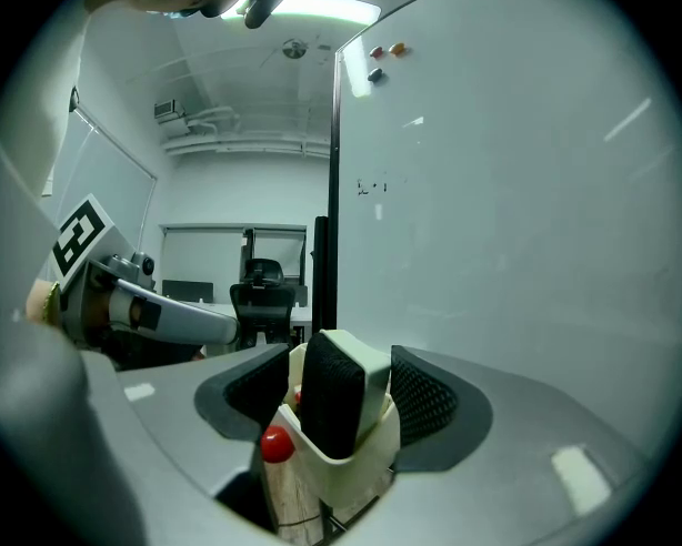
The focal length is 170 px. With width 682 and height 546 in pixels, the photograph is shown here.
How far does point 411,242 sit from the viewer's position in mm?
148

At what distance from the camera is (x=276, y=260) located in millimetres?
2203

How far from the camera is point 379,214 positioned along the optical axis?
0.176 meters

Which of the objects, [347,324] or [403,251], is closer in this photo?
[403,251]

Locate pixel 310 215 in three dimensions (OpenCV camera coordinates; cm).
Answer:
(-40.3, -75.8, 212.4)

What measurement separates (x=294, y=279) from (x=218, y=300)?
1071 mm

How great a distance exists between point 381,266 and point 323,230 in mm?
108

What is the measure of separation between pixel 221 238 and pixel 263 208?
698mm

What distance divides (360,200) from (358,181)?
0.096 ft

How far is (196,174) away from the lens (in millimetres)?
1717

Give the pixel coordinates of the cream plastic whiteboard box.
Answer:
(354, 459)

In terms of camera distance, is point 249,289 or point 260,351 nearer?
point 260,351

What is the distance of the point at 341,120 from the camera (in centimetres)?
23.0

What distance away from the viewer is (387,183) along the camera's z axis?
6.62 inches

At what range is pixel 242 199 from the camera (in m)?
1.915

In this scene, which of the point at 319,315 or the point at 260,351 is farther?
the point at 319,315

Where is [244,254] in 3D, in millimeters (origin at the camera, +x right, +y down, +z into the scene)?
(-1292, -242, 2060)

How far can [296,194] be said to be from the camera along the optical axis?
6.787ft
